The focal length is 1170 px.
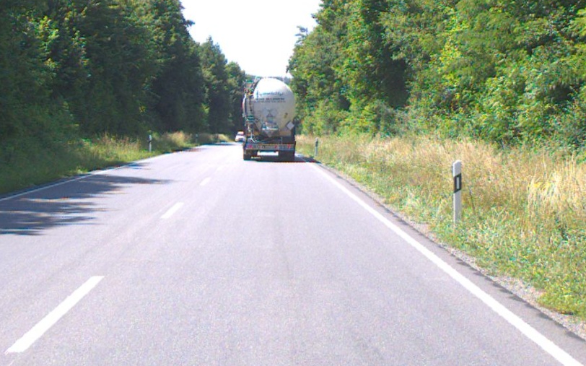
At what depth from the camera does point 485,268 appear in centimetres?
1359

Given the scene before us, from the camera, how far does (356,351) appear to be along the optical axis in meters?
8.23

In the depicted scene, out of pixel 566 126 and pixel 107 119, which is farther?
pixel 107 119

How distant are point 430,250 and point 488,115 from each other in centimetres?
2007

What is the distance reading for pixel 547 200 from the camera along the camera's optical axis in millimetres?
16240

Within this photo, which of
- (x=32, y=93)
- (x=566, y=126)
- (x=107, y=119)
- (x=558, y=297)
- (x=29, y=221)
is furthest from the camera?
(x=107, y=119)

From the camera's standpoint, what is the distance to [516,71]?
32913 mm

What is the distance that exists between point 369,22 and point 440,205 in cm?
3972

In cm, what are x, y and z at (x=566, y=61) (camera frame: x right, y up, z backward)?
(667, 282, -2829)

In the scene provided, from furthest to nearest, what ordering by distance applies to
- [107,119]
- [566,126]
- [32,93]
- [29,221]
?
[107,119]
[32,93]
[566,126]
[29,221]

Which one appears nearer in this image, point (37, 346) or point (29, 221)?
point (37, 346)

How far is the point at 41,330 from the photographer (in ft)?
29.0

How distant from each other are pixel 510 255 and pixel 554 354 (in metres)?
6.30

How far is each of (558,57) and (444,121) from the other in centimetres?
2203

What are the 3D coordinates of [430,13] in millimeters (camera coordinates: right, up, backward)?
(6364, 7489, -53632)

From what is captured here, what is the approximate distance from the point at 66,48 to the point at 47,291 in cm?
5577

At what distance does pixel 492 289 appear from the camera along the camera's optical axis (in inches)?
446

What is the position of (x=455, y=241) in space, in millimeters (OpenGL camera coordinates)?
(2369, -811, -16995)

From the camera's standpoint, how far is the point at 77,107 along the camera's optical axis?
67.5 m

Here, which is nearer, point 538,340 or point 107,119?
point 538,340

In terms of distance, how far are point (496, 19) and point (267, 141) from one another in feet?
70.9

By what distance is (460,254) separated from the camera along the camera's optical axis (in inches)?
589

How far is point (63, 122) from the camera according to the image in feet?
199
